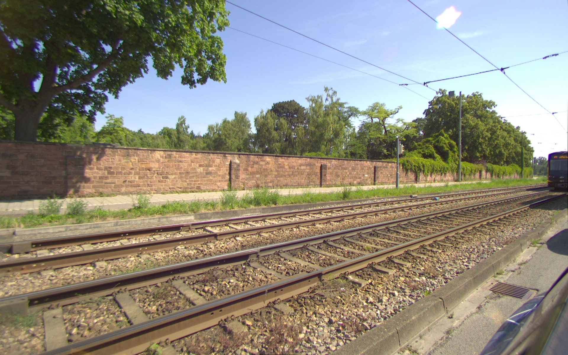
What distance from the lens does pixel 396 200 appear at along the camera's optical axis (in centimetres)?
1433

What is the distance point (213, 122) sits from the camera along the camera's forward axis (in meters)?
68.9

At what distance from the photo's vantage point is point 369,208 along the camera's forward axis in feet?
39.0

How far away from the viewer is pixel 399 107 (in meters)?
53.1

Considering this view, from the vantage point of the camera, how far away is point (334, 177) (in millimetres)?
21639

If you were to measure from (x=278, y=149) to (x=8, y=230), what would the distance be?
4636 cm

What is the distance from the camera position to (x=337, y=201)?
12660 millimetres

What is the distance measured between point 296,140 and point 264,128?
768 cm

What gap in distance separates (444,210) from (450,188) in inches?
497

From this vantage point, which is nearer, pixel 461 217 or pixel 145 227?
pixel 145 227

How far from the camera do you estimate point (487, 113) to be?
2323 inches

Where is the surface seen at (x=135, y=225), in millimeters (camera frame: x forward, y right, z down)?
(7363, -3622, 1231)

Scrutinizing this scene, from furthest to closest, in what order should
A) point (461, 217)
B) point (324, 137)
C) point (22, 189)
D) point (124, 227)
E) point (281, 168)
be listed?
1. point (324, 137)
2. point (281, 168)
3. point (22, 189)
4. point (461, 217)
5. point (124, 227)

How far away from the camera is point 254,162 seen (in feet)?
55.8

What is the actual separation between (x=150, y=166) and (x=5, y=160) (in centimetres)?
481

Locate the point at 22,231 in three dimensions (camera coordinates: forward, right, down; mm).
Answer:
(6020, -5291, 1130)

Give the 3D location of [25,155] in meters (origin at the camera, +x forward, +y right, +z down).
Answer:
(10.51, -9.11, -0.64)

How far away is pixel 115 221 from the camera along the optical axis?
23.4 feet

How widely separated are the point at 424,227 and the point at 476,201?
9409 mm

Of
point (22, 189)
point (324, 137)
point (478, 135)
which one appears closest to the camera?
point (22, 189)

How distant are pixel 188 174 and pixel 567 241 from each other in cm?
1362

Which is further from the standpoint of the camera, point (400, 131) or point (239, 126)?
point (239, 126)

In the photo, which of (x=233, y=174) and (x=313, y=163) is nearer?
(x=233, y=174)
